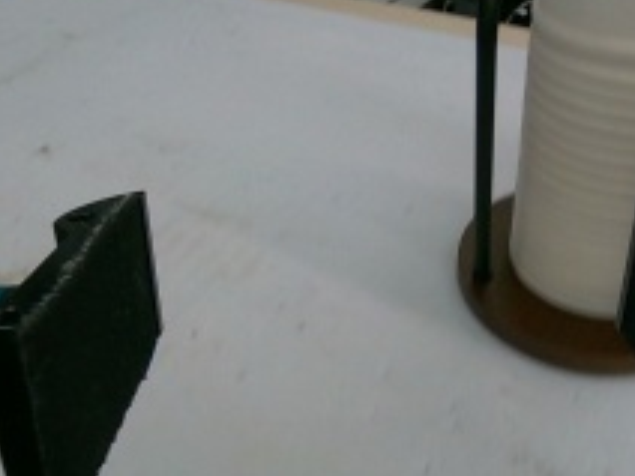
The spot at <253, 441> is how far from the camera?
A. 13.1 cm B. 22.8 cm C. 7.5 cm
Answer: B
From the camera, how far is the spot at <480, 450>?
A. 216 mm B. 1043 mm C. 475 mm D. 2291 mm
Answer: A
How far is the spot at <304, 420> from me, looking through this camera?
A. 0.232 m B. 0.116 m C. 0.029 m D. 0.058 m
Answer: A
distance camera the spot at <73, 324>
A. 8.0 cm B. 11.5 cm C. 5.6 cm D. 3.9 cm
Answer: A
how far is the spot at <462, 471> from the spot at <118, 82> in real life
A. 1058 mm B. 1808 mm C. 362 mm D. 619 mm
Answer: C
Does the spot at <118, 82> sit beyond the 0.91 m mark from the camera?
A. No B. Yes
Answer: A
